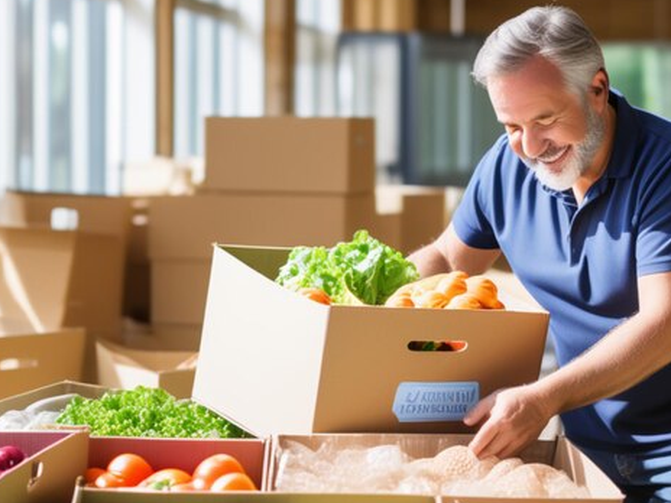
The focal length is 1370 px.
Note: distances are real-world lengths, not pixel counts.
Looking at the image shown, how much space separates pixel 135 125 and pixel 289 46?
296 cm

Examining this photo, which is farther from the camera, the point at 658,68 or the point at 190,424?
the point at 658,68

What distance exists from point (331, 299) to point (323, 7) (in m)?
11.2

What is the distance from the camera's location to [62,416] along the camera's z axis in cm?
226

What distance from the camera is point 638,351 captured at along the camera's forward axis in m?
1.92

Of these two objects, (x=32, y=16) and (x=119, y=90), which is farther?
(x=119, y=90)

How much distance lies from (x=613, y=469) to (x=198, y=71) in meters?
7.43

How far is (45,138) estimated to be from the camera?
21.8 feet

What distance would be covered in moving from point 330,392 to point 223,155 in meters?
2.37

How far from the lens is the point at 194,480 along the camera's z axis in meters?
1.82

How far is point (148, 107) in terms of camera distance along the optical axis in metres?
8.00

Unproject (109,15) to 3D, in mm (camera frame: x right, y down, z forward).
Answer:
(-1265, -1322, 7649)

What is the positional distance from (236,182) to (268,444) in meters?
2.35

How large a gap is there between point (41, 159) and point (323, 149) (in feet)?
9.33

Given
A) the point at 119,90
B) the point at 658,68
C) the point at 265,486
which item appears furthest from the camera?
the point at 658,68

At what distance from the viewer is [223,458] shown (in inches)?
73.6

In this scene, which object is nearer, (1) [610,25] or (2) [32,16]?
(2) [32,16]

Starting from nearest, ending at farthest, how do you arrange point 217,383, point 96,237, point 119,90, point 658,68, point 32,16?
point 217,383 < point 96,237 < point 32,16 < point 119,90 < point 658,68

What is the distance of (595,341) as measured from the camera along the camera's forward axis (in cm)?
218

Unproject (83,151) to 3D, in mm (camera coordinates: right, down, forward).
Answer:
(-1341, -534, 7276)

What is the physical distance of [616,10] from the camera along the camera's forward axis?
16086 millimetres

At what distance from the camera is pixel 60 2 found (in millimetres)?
6825

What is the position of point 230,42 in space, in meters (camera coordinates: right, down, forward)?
(-0.77, -1.53, 10.03)
